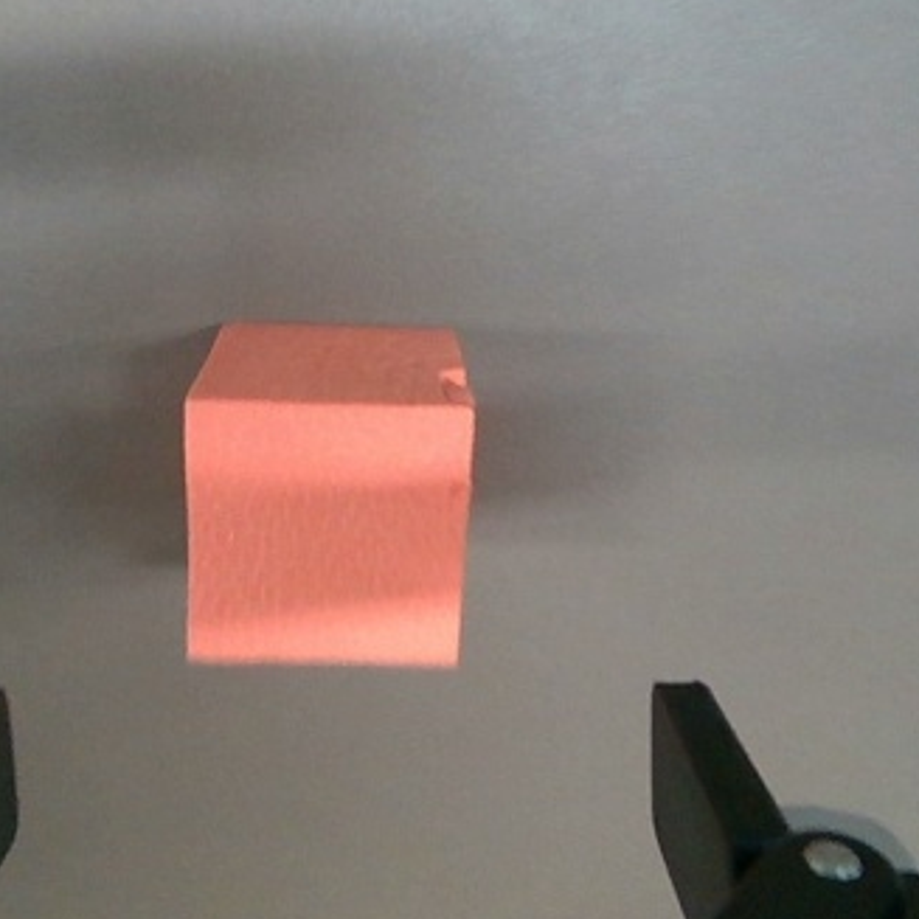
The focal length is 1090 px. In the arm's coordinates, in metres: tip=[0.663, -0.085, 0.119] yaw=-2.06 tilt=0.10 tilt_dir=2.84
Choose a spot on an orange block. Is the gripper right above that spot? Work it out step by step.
Orange block: at (335, 507)
Spot straight below the gripper: (345, 527)
Error right in the image ≈ -0.002 m
Error up in the image ≈ 0.004 m
Image right, in the arm's axes = (cos(yaw), sin(yaw)) = (cos(-2.06), sin(-2.06)) = (-0.470, -0.883)
Image up, in the arm's axes = (-sin(yaw), cos(yaw)) = (0.883, -0.470)
Move = error right * image right + error up * image up = -0.002 * (-0.470, -0.883) + 0.004 * (0.883, -0.470) = (0.004, 0.000) m
New position = tip + move = (0.663, -0.085) + (0.004, 0.000) = (0.667, -0.085) m
Length of the move = sqrt(0.004^2 + 0.000^2) = 0.004 m
Lined up (within 0.02 m)? 0.004 < 0.02, so yes
